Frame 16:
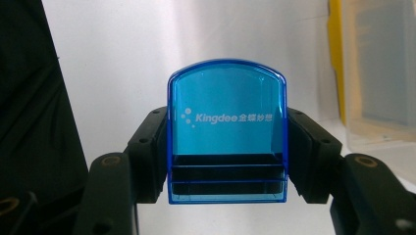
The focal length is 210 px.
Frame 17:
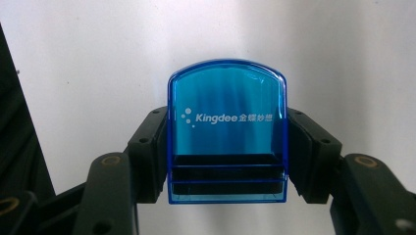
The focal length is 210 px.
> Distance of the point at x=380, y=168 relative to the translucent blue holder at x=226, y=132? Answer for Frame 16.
5.1 cm
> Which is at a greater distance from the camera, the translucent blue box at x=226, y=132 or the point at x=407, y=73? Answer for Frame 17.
the point at x=407, y=73
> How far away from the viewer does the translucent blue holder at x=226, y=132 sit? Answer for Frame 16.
8.6 cm
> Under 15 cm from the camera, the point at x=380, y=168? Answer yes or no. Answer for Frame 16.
yes
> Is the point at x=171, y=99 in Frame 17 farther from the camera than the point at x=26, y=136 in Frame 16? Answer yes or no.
no
